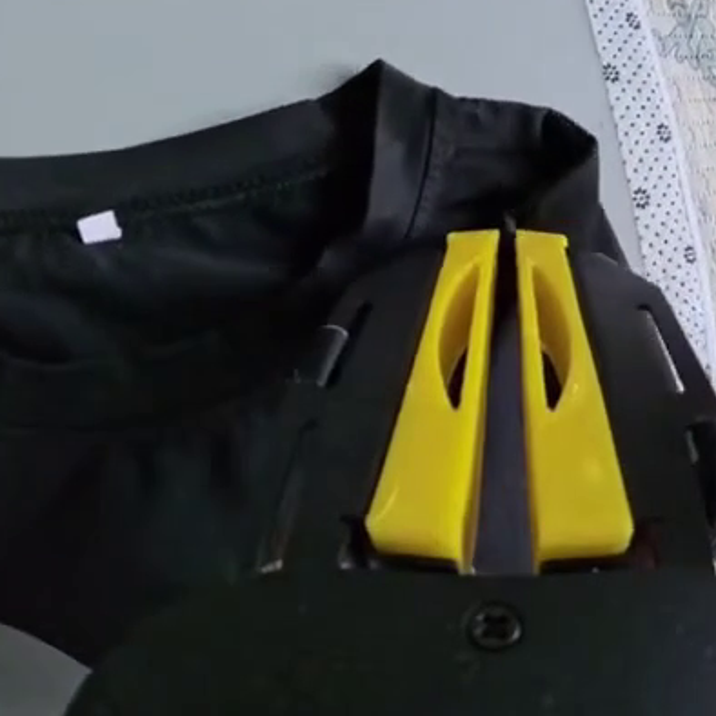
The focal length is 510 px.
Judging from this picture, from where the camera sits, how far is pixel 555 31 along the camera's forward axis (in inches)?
7.29

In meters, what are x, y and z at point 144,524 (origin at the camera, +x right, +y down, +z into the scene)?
(-0.073, 0.057, 0.168)

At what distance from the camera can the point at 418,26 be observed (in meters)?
0.174

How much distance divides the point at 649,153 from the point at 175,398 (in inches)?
9.00

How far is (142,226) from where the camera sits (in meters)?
0.159

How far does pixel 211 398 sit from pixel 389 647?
0.126 m

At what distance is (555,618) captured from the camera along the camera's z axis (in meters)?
0.052

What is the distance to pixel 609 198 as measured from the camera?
19.6cm

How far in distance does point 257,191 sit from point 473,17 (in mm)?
118

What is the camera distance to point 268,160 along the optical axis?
0.534ft

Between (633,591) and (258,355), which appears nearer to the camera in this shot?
(633,591)

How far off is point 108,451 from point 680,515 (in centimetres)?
16.2

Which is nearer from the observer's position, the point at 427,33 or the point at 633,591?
the point at 633,591

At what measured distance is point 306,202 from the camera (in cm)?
16.7

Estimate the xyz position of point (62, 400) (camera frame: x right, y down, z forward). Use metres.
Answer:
(-0.097, 0.018, 0.159)

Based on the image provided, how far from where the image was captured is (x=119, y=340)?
6.34 inches

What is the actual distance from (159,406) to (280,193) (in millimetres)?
80

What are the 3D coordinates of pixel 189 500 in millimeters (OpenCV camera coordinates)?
(-57, 48, 170)

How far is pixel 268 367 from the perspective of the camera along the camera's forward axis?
0.558 feet

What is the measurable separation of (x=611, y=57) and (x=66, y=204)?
9.47 inches
